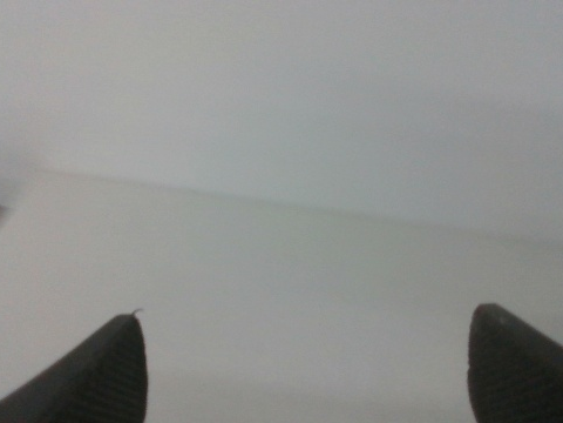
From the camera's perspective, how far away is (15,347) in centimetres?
39.4

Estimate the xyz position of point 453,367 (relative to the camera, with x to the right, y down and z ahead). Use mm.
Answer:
(147, 133, 451)

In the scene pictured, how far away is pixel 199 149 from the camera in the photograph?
633 mm

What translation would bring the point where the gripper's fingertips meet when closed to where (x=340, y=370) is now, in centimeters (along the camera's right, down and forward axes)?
(4.1, 9.9, 30.7)

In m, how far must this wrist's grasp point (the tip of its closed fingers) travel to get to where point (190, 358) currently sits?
0.314

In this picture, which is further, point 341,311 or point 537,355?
point 341,311

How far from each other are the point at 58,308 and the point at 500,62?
20.67 inches

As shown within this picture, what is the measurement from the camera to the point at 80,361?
9.4cm

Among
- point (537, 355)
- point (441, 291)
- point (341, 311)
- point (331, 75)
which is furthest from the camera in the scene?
point (331, 75)

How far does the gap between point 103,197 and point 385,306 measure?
33.2 cm

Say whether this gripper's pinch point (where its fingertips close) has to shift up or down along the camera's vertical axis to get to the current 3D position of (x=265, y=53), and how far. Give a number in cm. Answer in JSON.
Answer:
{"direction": "up", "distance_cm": 20.1}

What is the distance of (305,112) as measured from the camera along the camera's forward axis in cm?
61.7

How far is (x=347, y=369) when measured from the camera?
42.8cm

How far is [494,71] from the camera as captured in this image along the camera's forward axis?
609 mm

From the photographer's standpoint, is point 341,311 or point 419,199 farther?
point 419,199

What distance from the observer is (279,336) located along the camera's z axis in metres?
0.450

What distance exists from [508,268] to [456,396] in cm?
25.0

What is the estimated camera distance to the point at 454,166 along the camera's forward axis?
664mm

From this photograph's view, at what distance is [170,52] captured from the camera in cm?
57.7

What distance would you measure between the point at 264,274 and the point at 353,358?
0.427 feet

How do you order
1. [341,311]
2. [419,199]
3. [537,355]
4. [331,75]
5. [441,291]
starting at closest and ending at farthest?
[537,355], [341,311], [441,291], [331,75], [419,199]

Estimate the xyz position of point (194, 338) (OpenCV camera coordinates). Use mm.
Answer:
(-71, 103, 431)

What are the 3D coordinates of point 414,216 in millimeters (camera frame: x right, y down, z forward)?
(176, 7, 696)

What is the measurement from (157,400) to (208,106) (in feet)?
1.129

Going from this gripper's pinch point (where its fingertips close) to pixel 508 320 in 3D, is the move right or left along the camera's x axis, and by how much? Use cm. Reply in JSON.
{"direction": "right", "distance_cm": 3.8}

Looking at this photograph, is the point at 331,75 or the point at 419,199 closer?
the point at 331,75

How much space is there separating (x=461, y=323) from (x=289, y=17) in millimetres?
359
